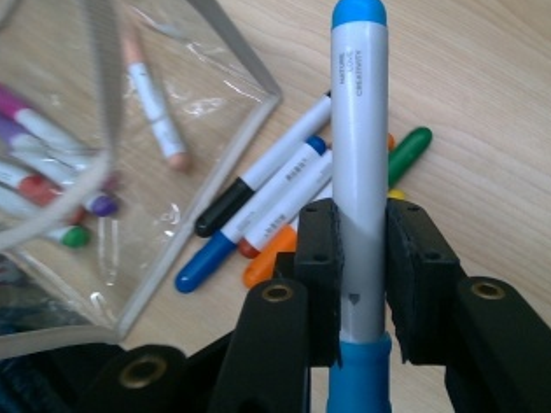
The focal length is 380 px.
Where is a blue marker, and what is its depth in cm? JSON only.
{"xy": [359, 378], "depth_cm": 10.3}
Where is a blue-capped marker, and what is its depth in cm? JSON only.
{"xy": [212, 254], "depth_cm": 24.6}
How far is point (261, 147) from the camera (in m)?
0.271
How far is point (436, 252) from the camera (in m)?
0.080
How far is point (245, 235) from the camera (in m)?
0.247
